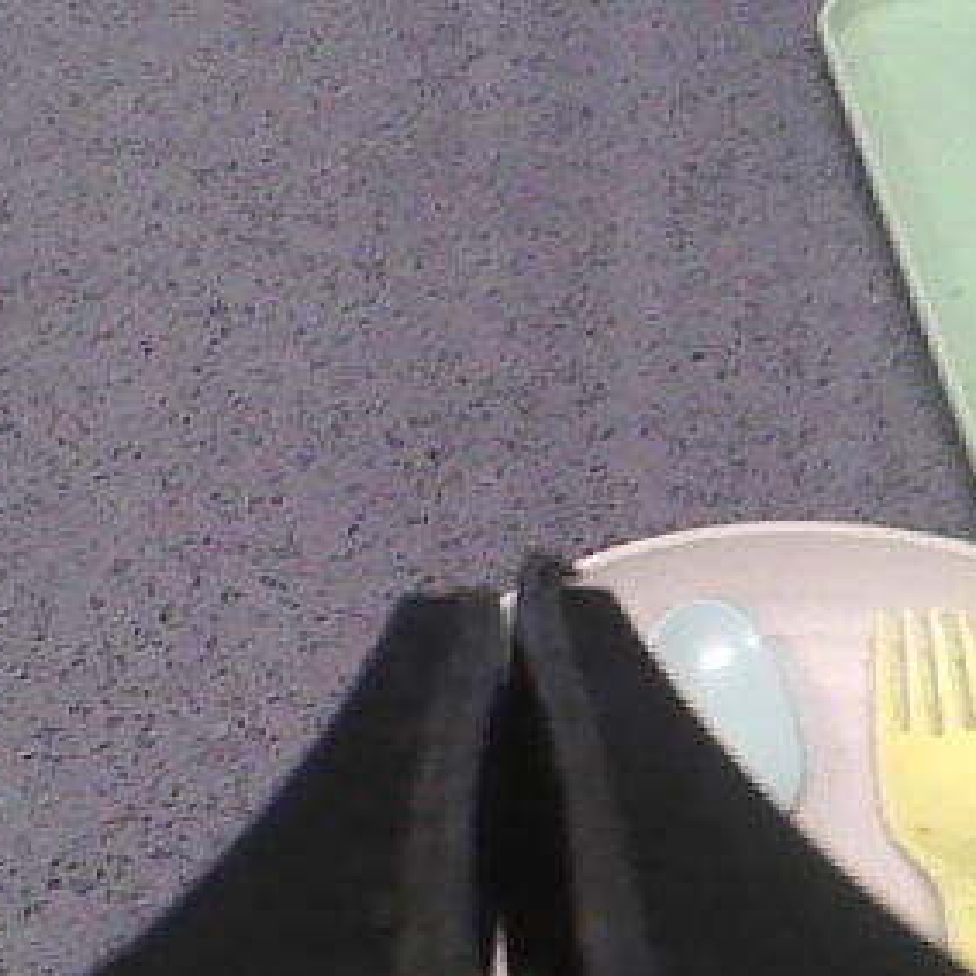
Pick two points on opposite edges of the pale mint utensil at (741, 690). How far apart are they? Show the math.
Actual span ~ 3.9 cm
Opposite edges: (679, 607), (803, 773)
Span in the image = sqrt((803 - 679)**2 + (773 - 607)**2) = 207 px
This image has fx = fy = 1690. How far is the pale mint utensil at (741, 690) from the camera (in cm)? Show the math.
Depth = focal length * actual span / span in the image = 1690 * 3.9 / 207 = 31.8 cm
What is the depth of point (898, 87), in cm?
50.4
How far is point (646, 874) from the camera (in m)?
0.080
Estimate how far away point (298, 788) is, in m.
0.091
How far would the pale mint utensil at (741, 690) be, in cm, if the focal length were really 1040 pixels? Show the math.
Depth = focal length * actual span / span in the image = 1040 * 3.9 / 207 = 19.6 cm
